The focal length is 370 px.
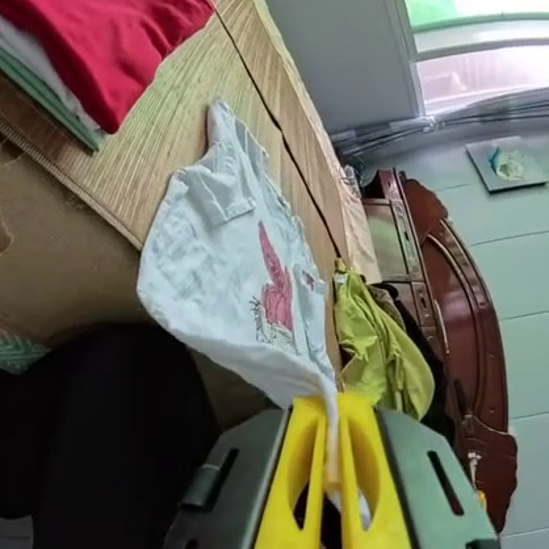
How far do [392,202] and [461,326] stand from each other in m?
1.111

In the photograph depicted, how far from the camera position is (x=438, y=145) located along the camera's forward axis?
3222 mm

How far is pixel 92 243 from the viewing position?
37.4 cm

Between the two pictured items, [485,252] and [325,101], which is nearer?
[485,252]

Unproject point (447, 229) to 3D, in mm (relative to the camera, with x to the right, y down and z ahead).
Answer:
(1244, -395, 2615)

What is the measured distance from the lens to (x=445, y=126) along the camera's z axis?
3076 mm

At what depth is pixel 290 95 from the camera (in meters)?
1.639

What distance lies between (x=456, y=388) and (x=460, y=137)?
2.414 m

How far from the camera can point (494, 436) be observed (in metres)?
1.605

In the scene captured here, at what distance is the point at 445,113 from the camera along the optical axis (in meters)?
3.046

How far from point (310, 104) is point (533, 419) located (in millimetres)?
2193

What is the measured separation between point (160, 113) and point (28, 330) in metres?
0.353

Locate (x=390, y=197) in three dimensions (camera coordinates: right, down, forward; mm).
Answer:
(857, -619, 2803)

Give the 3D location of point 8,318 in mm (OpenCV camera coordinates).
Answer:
(-308, 25, 377)

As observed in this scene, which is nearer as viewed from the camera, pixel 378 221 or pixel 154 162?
pixel 154 162

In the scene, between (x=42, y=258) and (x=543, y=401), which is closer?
(x=42, y=258)

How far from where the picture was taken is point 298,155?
142.5cm

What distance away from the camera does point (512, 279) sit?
221.4 cm

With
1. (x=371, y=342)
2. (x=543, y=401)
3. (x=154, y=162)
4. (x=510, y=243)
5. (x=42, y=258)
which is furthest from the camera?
(x=510, y=243)

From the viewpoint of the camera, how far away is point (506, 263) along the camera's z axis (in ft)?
7.545

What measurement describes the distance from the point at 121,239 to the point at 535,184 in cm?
317.3

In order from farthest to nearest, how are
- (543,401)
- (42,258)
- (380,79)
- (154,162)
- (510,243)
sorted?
(380,79), (510,243), (543,401), (154,162), (42,258)

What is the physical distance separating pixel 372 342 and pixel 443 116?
8.937 feet
